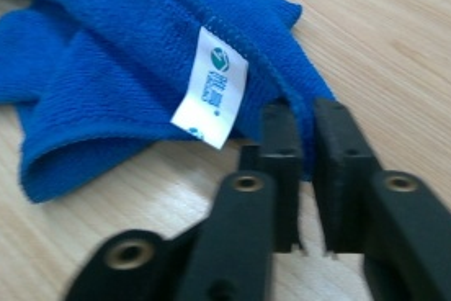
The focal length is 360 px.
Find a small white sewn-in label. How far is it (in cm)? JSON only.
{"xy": [205, 115], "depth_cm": 11.3}
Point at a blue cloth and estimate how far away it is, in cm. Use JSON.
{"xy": [84, 58], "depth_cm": 13.2}
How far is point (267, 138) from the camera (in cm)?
8.3
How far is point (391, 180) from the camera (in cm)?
7.0
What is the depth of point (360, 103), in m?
0.170
